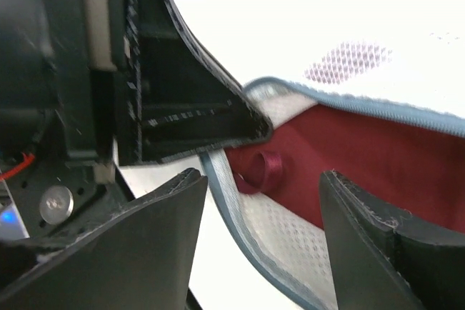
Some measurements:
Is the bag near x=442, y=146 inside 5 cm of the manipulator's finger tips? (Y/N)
N

